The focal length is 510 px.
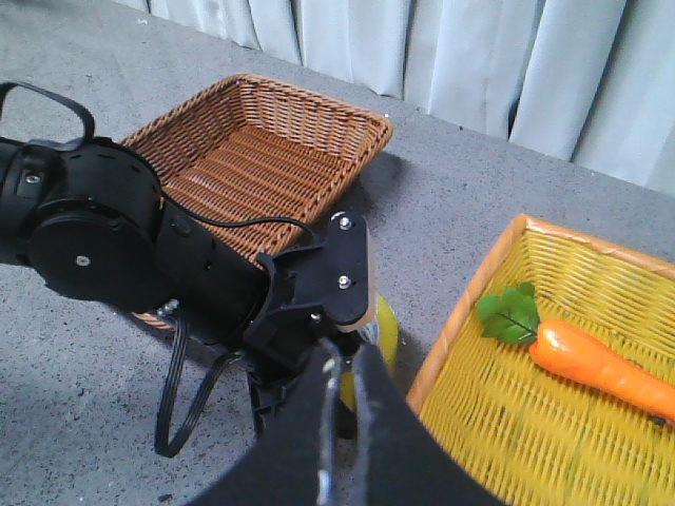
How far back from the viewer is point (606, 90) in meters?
0.57

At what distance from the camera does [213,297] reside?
0.881ft

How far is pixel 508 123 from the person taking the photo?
637 mm

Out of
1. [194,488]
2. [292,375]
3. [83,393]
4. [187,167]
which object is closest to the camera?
[292,375]

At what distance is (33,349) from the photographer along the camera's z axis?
0.45 meters

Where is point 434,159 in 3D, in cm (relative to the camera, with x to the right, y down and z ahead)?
(11.2, -10.0, 62.7)

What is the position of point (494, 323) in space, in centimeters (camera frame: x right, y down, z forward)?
(11.9, 6.4, 40.5)

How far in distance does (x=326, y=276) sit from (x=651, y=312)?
0.30m

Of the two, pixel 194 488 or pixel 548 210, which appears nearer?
pixel 194 488

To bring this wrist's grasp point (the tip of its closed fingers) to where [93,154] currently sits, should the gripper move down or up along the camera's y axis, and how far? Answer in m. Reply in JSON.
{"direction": "up", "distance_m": 0.073}

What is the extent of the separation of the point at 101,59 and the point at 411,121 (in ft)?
1.65

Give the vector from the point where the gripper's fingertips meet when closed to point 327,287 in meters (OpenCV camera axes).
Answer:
(-0.008, -0.008, 0.149)

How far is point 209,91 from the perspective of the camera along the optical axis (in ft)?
2.02

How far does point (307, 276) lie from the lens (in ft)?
0.92

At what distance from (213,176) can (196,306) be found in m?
0.35

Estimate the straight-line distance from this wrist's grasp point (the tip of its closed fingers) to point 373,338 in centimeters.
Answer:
23.0

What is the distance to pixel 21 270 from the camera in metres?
0.51

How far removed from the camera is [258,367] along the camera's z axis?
30.3 centimetres

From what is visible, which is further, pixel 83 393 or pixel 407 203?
pixel 407 203

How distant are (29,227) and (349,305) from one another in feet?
0.48

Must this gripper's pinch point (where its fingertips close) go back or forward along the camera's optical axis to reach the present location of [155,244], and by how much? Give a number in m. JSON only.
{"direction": "forward", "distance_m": 0.125}

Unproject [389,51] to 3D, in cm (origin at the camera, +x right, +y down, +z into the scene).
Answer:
(6.3, -25.1, 68.1)

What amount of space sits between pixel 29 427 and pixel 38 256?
241mm

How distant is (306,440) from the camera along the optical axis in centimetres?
7.6

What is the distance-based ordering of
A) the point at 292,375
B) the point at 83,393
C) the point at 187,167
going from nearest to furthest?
1. the point at 292,375
2. the point at 83,393
3. the point at 187,167

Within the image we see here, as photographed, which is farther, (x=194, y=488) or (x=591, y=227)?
(x=591, y=227)

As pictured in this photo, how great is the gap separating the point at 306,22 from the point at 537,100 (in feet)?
1.12
